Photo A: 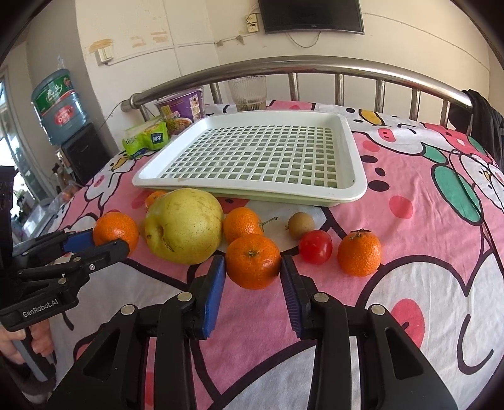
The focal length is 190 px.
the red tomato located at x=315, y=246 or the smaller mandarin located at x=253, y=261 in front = smaller mandarin
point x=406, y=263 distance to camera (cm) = 13.5
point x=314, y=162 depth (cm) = 24.7
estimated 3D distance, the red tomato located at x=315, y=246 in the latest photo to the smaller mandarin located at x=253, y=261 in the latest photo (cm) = 6.0
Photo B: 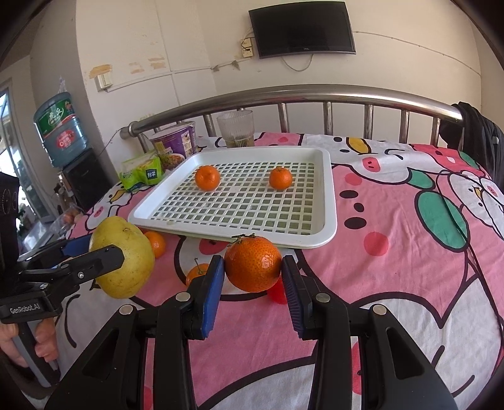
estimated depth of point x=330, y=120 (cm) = 51.9
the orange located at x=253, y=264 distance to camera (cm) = 11.0
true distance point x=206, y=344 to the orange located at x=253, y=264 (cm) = 11.2
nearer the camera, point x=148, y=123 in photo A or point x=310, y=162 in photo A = point x=310, y=162 in photo A
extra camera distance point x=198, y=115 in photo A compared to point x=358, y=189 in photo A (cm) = 26.1
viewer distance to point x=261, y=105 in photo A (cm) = 39.2
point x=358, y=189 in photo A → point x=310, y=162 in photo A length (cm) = 10.0
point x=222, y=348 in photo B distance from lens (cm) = 14.6
